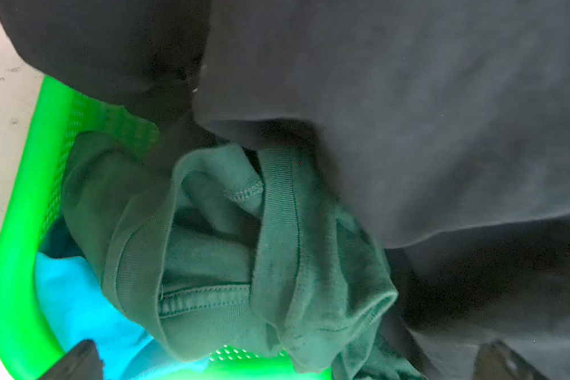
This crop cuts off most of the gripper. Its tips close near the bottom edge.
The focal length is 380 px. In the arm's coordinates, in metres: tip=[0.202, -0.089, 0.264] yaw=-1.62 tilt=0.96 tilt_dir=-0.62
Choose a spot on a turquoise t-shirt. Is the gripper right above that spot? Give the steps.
Turquoise t-shirt: at (86, 307)
Going straight down, the gripper lands at: (147, 319)
Offset right in the picture ≈ -0.016 m
Offset up in the picture ≈ 0.002 m
Picture right, in the arm's axes = (cos(yaw), sin(yaw)) = (cos(-1.62), sin(-1.62)) = (-0.049, -0.999)
Picture up, in the arm's axes = (-sin(yaw), cos(yaw)) = (0.999, -0.049)
Move = offset right × picture right + offset up × picture up = -0.016 × (-0.049, -0.999) + 0.002 × (0.999, -0.049) = (0.003, 0.016) m
New position = tip + move = (0.202, -0.089) + (0.003, 0.016) = (0.205, -0.073) m
Length of the move = √(0.003² + 0.016²) = 0.016 m
Lined up (within 0.02 m)? 0.016 < 0.02, so yes
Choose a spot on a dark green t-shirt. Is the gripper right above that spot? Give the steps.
Dark green t-shirt: at (239, 253)
Going straight down, the gripper lands at: (147, 319)
Offset right in the picture ≈ 0.038 m
Offset up in the picture ≈ 0.028 m
Picture right, in the arm's axes = (cos(yaw), sin(yaw)) = (cos(-1.62), sin(-1.62)) = (-0.049, -0.999)
Picture up, in the arm's axes = (-sin(yaw), cos(yaw)) = (0.999, -0.049)
Move = offset right × picture right + offset up × picture up = 0.038 × (-0.049, -0.999) + 0.028 × (0.999, -0.049) = (0.026, -0.039) m
New position = tip + move = (0.202, -0.089) + (0.026, -0.039) = (0.228, -0.128) m
Length of the move = √(0.026² + (-0.039)²) = 0.047 m
Lined up (within 0.02 m)? 0.047 ≥ 0.02, so no
